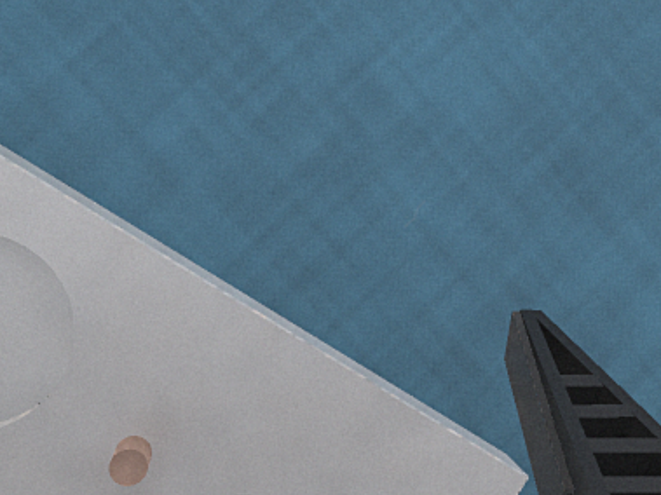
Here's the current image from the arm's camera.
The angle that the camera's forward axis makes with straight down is 11°.
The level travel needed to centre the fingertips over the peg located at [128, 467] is 4 cm.
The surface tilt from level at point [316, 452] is 0°.
